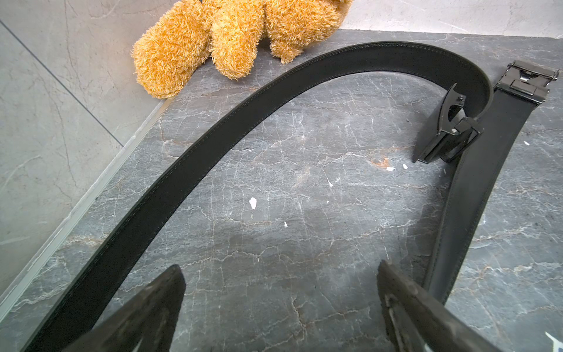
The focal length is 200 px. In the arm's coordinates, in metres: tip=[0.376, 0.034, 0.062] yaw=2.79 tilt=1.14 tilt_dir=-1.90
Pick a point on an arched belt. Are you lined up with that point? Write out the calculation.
Arched belt: pixel (213, 146)
Spot straight below the gripper: (285, 298)
Gap right in the picture ≈ -0.069 m
Gap up in the picture ≈ 0.122 m
Picture right, in the arm's axes = (cos(yaw), sin(yaw)) = (cos(2.79), sin(2.79)) = (-0.939, 0.344)
Picture up, in the arm's axes = (-sin(yaw), cos(yaw)) = (-0.344, -0.939)
Move = gap right × picture right + gap up × picture up = -0.069 × (-0.939, 0.344) + 0.122 × (-0.344, -0.939) = (0.023, -0.138) m
Goal = tip + move = (0.376, 0.034) + (0.023, -0.138) = (0.399, -0.104) m
Distance to move = √(0.023² + (-0.138)²) = 0.140 m
Lined up (within 0.02 m)? 0.140 ≥ 0.02, so no
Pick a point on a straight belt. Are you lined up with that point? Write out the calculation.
Straight belt: pixel (475, 198)
Spot straight below the gripper: (285, 298)
Gap right in the picture ≈ 0.154 m
Gap up in the picture ≈ 0.061 m
Picture right, in the arm's axes = (cos(yaw), sin(yaw)) = (cos(2.79), sin(2.79)) = (-0.939, 0.344)
Picture up, in the arm's axes = (-sin(yaw), cos(yaw)) = (-0.344, -0.939)
Move = gap right × picture right + gap up × picture up = 0.154 × (-0.939, 0.344) + 0.061 × (-0.344, -0.939) = (-0.166, -0.004) m
Goal = tip + move = (0.376, 0.034) + (-0.166, -0.004) = (0.210, 0.030) m
Distance to move = √((-0.166)² + (-0.004)²) = 0.166 m
Lined up (within 0.02 m)? 0.166 ≥ 0.02, so no
